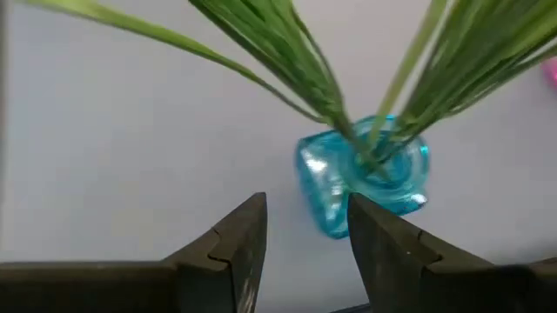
**Question:** Does the blue vase near (366, 174) appear on the right-hand side relative to the gripper?
**Answer:** yes

**Question:** i need the depth for the blue vase near (366, 174)
In inches, please.
**Answer:** approx. 6.2in

